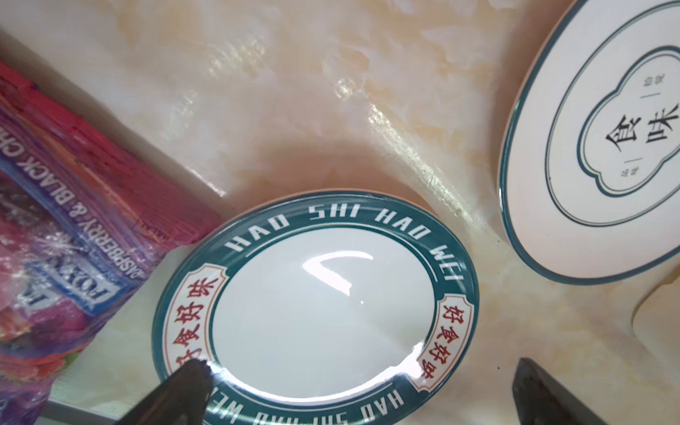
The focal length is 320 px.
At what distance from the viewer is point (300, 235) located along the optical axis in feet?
0.525

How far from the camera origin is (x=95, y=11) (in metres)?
0.116

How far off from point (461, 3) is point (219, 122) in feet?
0.381

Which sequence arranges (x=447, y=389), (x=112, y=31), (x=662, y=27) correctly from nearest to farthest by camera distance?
1. (x=112, y=31)
2. (x=662, y=27)
3. (x=447, y=389)

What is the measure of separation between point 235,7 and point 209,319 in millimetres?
140

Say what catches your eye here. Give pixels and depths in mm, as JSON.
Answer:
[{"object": "purple snack pouch", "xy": [13, 210], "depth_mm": 110}, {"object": "thin-ringed white plate", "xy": [657, 113], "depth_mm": 161}]

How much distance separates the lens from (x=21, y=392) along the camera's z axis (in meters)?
0.152

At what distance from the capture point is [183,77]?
13.0 centimetres

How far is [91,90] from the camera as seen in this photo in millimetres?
128

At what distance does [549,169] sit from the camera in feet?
0.550

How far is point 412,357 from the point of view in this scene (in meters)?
0.217

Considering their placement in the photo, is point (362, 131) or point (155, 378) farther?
point (155, 378)

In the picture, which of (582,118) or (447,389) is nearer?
(582,118)

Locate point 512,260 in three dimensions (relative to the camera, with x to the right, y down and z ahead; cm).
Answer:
(11.4, 2.9, 20.2)

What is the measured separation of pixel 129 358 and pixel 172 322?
2.11 inches

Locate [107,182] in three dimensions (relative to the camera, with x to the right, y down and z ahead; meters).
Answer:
(-0.087, -0.011, 0.124)

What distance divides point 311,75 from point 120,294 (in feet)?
0.385

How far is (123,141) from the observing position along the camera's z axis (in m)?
0.138
